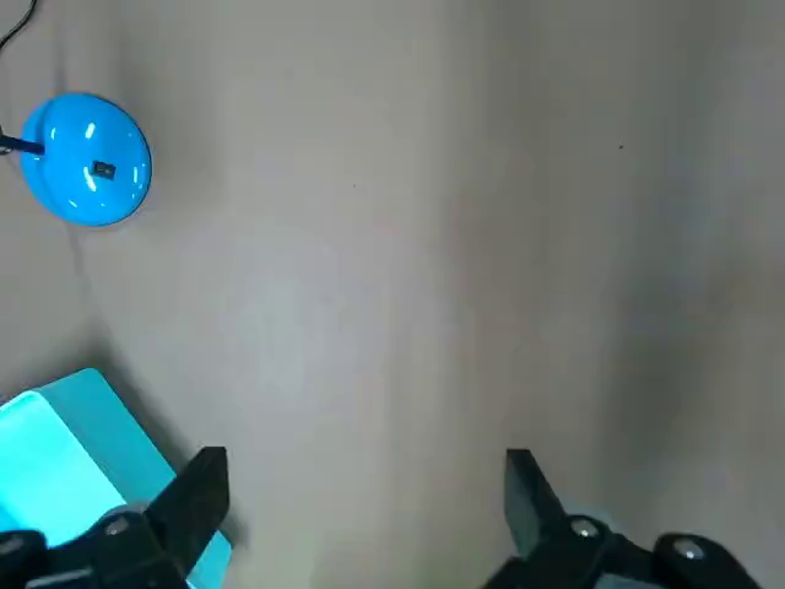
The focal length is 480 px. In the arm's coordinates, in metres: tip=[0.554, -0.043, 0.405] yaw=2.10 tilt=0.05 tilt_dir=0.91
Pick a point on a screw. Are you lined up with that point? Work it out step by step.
Screw: pixel (685, 546)
Spot straight below the gripper: (386, 283)
Error right in the image ≈ 0.063 m
Error up in the image ≈ 0.015 m (as if seen from straight overhead; perspective puts the point's pixel below the landing spot)
Image right, in the arm's axes = (cos(yaw), sin(yaw)) = (cos(2.10), sin(2.10)) = (-0.505, 0.863)
Image up, in the arm's axes = (-sin(yaw), cos(yaw)) = (-0.863, -0.505)
Move = error right × image right + error up × image up = 0.063 × (-0.505, 0.863) + 0.015 × (-0.863, -0.505) = (-0.045, 0.047) m
Goal = tip + move = (0.554, -0.043) + (-0.045, 0.047) = (0.509, 0.004) m
Length of the move = √((-0.045)² + 0.047²) = 0.065 m
Lined up (within 0.02 m)? 0.065 ≥ 0.02, so no
